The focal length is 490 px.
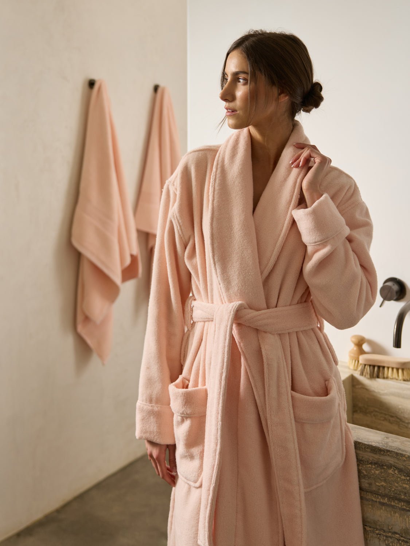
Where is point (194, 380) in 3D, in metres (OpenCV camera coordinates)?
(-0.02, 0.22, 1.03)

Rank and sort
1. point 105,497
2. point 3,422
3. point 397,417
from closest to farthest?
1. point 397,417
2. point 3,422
3. point 105,497

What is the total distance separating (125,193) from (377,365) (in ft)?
3.93

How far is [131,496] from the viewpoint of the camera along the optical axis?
6.73ft

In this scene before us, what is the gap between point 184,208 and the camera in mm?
1031

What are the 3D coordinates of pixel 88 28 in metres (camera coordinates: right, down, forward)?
(-0.45, -0.95, 1.93)

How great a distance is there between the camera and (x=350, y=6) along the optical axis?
4.90ft

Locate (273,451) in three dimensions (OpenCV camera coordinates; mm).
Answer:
(131, 341, 942)

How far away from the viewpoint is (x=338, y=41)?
60.0 inches

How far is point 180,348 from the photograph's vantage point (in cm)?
110

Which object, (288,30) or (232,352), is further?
(288,30)

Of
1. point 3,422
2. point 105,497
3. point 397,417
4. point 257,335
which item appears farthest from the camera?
point 105,497

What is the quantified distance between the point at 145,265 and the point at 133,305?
0.20 meters

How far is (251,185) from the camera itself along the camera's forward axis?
1012 mm

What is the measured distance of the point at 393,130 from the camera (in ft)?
4.78

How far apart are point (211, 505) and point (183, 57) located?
211cm

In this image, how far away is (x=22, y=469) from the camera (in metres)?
1.81

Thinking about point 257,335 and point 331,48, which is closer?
point 257,335

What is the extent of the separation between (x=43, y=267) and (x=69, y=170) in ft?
1.29

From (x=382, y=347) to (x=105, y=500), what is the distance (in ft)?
4.20

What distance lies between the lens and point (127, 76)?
6.97 feet

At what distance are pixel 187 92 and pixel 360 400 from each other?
153cm
